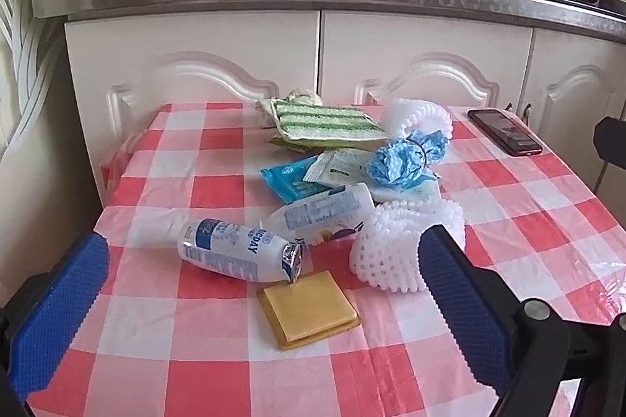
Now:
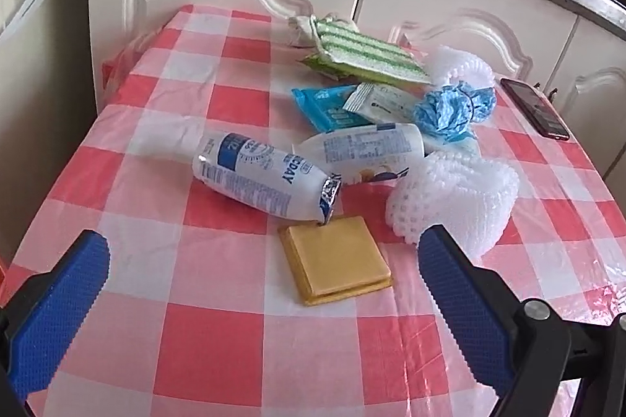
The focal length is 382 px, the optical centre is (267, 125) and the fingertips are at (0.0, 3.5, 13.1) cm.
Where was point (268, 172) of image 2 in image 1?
[236, 246]
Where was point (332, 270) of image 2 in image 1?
[303, 319]
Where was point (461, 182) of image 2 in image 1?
[408, 225]
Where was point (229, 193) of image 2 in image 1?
[210, 268]
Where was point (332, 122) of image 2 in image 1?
[297, 193]
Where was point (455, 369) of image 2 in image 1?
[429, 387]
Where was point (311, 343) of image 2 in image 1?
[291, 380]
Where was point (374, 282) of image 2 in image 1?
[343, 324]
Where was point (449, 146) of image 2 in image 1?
[407, 193]
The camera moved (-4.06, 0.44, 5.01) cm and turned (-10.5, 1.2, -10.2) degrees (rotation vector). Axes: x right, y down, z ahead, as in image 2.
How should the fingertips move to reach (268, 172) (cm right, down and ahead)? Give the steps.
In image 1: (236, 246)
Lens distortion: small
Corrected for the turn = (236, 246) rotated by (10.5, -1.2, 10.2) degrees = (215, 165)
Shift in x = 215 - 268 = -53 px
Pixels from centre = 215 - 267 = -52 px
Depth = (focal length * move right - pixels from centre * move ahead) / shift = (382 * (-4.06) - (-52) * 5.01) / (-53) = (-1550.92 - (-260.52)) / (-53) = -1290.4 / (-53) = 24.3 cm
Right of the camera = (x - centre x) * depth / focal length = (268 - 267) * 24.3 / 382 = 0.1 cm
Down from the camera = (y - centre y) * depth / focal length = (172 - 125) * 24.3 / 382 = 3.0 cm
Offset = (right, down, depth) - fingertips = (0.1, 3.0, 24.3) - (0.0, 3.5, 13.1) = (0.1, -0.5, 11.2) cm
Would closing now pinch that exact spot? no
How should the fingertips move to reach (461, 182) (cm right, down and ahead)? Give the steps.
In image 1: (408, 225)
Lens distortion: too large to triangulate
Depth by eye ≈ 23.0 cm
Right of the camera ≈ 13.0 cm
Down from the camera ≈ 3.8 cm
Offset = (right, down, depth) - fingertips = (13.0, 3.8, 23.0) - (0.0, 3.5, 13.1) = (13.0, 0.3, 9.9) cm
Would closing now pinch that exact spot? no
